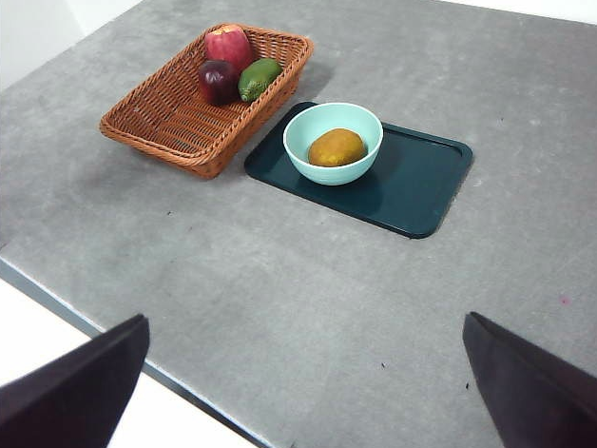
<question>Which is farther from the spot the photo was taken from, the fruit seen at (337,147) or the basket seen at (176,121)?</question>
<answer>The basket.</answer>
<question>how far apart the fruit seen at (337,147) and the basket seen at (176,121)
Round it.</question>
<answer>11 in.</answer>
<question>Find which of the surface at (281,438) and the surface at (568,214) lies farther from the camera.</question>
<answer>The surface at (568,214).</answer>
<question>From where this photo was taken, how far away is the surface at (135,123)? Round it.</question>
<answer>24 in.</answer>
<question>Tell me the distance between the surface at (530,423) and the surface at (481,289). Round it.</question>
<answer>14 in.</answer>
